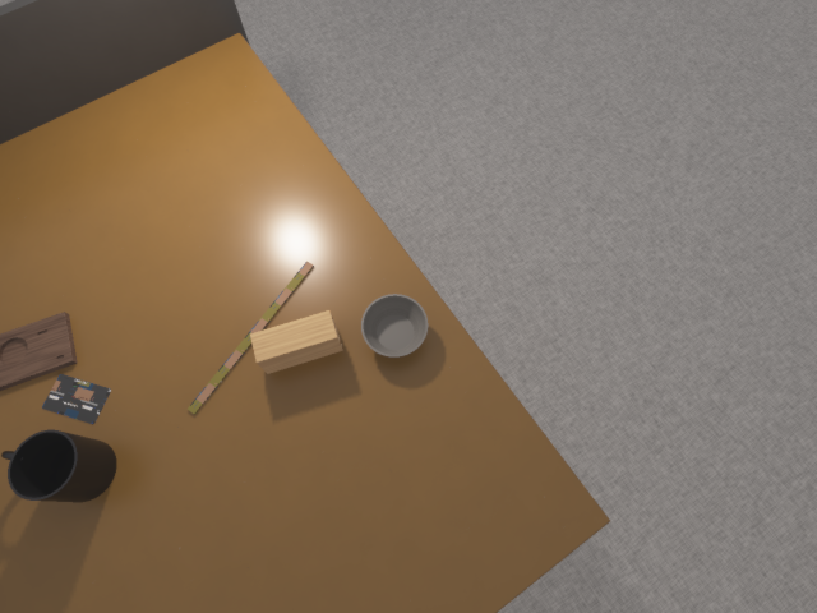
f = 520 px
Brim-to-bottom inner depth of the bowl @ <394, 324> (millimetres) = 32 mm
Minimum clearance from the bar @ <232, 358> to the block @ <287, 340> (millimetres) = 16 mm
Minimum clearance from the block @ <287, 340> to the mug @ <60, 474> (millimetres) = 234 mm
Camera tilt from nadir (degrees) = 22°
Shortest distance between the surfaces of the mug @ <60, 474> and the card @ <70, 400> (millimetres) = 22 mm
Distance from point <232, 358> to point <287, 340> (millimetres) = 111 mm
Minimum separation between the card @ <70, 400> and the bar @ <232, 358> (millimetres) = 122 mm
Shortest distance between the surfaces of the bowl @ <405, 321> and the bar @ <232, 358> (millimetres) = 128 mm
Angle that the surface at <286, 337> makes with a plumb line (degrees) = 90°
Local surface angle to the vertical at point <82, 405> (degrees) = 90°
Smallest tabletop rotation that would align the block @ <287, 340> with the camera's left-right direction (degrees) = 18°
